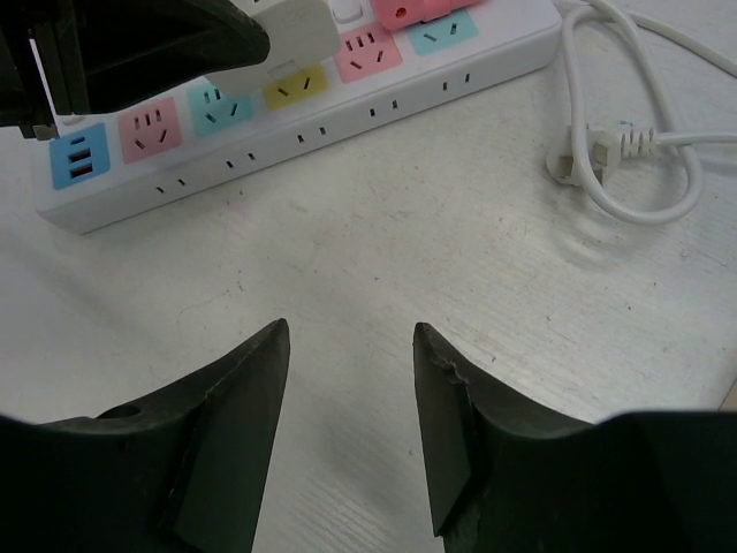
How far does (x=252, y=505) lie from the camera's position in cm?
10.6

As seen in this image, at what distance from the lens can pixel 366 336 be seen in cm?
22.8

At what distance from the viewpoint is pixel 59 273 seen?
26.4 centimetres

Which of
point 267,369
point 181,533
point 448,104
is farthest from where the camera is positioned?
point 448,104

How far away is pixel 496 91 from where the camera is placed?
0.259 meters

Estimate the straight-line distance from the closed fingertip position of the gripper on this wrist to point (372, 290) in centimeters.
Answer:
8.7

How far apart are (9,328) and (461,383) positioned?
11.07 inches

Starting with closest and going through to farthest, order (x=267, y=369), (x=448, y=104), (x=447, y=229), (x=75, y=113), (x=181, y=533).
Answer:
(x=181, y=533) < (x=267, y=369) < (x=75, y=113) < (x=447, y=229) < (x=448, y=104)

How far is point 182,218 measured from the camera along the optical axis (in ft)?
0.864

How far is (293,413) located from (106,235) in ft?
0.517

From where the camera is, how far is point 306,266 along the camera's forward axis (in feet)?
0.799

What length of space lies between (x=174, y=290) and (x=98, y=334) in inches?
1.93

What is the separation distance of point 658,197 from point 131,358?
289 mm

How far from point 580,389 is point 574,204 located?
0.309 feet

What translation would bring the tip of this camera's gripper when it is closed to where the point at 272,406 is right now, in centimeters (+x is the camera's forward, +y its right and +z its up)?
(-2.3, -2.1, -1.8)

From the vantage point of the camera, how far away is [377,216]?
0.246m

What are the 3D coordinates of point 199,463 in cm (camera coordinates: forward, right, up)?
(7.2, -2.7, -2.9)

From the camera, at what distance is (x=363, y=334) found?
0.229 metres

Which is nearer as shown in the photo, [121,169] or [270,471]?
[270,471]

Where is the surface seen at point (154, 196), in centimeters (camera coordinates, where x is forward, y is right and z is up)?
(26.1, -12.5, 5.1)

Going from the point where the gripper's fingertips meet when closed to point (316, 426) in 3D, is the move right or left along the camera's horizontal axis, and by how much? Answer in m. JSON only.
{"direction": "left", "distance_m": 0.019}

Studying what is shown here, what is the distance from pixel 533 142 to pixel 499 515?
0.226 meters

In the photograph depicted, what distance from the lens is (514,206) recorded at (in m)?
0.237

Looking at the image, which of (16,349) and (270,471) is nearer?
(270,471)

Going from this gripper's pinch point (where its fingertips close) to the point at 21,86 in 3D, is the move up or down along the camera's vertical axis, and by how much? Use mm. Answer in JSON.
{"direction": "up", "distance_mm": 76}

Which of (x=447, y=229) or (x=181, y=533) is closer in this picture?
(x=181, y=533)

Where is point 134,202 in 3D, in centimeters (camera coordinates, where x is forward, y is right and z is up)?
(26.0, -13.6, 4.7)
